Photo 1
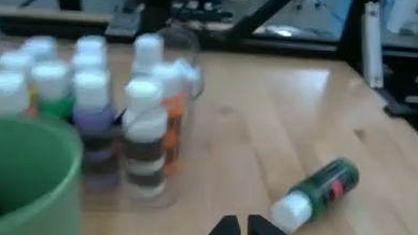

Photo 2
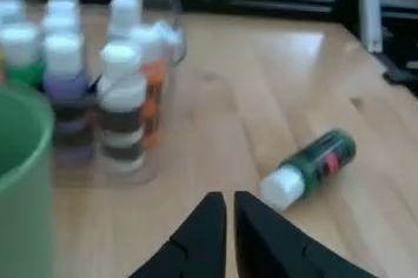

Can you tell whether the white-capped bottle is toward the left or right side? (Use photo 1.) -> left
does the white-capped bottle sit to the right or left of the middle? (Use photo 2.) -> left
